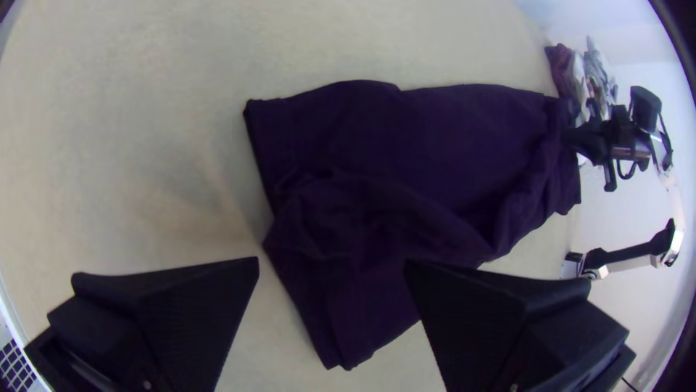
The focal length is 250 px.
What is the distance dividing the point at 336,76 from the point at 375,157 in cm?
6.1

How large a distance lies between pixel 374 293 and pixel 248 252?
8.2 cm

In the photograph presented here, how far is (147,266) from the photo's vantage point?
0.367 feet

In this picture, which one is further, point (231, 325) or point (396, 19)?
point (396, 19)

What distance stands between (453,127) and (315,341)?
18.8 cm

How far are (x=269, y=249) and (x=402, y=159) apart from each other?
10.1 cm

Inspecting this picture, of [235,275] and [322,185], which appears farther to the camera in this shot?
[322,185]

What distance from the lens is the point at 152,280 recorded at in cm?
5.1

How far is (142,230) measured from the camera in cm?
11.0

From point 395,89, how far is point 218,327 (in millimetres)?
166

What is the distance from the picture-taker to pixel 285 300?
14.3 centimetres

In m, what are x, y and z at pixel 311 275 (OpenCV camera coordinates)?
(-0.011, 0.042, 0.138)

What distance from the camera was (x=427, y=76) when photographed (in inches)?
7.28

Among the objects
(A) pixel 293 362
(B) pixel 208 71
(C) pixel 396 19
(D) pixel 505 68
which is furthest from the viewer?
(D) pixel 505 68

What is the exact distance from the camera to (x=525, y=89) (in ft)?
0.93

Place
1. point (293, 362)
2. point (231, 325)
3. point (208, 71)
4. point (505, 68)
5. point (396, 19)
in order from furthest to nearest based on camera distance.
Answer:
1. point (505, 68)
2. point (396, 19)
3. point (293, 362)
4. point (208, 71)
5. point (231, 325)

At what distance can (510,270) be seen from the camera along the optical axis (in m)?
0.27

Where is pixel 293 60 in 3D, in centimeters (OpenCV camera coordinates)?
(-2.4, -8.9, 13.9)

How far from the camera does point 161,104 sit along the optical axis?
0.361 feet

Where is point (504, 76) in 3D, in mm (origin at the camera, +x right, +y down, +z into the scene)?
(236, -170, 248)

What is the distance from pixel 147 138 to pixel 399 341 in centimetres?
23.9

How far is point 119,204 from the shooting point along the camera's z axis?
0.10 m

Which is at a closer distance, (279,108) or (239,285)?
(239,285)
